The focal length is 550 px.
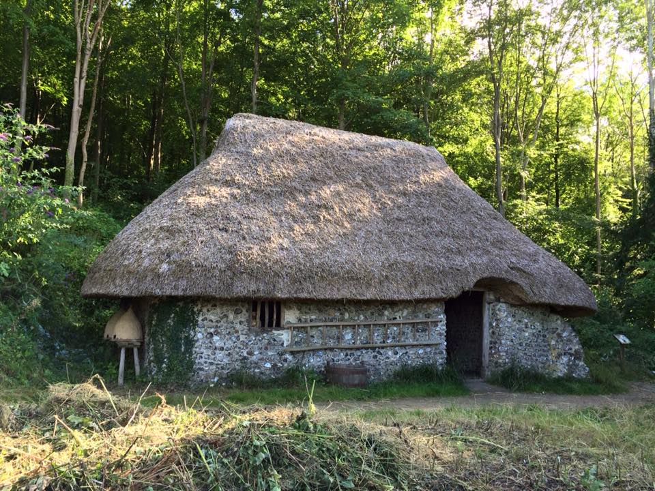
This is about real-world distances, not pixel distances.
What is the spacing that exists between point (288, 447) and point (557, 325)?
9619 mm

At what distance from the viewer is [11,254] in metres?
9.48

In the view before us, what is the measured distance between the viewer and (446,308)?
45.0 ft

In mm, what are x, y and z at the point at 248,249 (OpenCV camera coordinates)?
(-1332, 63, 9273)

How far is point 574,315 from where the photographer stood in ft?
41.3

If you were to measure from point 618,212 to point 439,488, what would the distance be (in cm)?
2174

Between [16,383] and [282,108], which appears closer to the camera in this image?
[16,383]

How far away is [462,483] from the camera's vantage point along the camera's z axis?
398cm

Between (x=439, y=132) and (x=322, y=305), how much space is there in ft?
42.3

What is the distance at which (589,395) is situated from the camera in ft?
35.2

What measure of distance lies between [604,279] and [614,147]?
12618 mm

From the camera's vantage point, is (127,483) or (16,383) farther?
(16,383)

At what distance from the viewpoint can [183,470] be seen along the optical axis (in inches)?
141

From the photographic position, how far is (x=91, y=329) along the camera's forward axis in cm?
1075

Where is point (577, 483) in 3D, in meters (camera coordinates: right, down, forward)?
(1.93, 1.84, 4.23)

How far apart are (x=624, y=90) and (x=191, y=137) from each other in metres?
18.1

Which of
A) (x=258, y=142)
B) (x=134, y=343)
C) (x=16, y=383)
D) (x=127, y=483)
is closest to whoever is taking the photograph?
(x=127, y=483)

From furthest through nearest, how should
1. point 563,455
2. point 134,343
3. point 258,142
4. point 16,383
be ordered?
1. point 258,142
2. point 134,343
3. point 16,383
4. point 563,455

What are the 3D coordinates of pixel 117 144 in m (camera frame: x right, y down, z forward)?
(-8.82, -4.26, 23.08)

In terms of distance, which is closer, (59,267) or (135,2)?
(59,267)

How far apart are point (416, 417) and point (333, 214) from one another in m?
5.13

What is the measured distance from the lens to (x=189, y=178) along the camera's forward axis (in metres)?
10.8

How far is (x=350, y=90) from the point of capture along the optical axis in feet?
60.2
